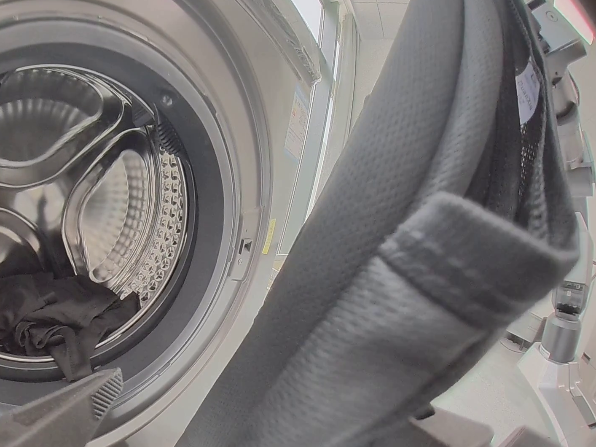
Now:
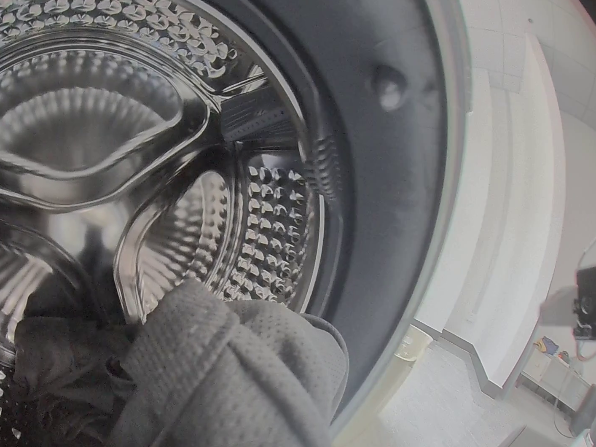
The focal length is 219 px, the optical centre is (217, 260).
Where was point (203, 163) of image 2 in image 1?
[122, 144]
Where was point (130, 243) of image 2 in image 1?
[72, 210]
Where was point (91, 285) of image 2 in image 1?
[47, 244]
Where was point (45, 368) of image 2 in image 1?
[18, 305]
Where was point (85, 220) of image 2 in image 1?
[37, 196]
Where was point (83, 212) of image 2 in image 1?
[35, 190]
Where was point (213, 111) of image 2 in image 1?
[126, 104]
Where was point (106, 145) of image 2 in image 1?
[48, 139]
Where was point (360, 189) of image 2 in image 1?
[183, 144]
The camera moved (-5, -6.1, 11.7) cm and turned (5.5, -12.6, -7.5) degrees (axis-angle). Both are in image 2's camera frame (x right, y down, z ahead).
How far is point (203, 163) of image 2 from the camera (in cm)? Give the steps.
In image 1: (122, 144)
Lens distortion: too large to triangulate
Depth by eye ~ 32.4 cm
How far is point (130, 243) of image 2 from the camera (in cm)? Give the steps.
In image 1: (72, 210)
Lens distortion: too large to triangulate
Depth by eye ~ 27.7 cm
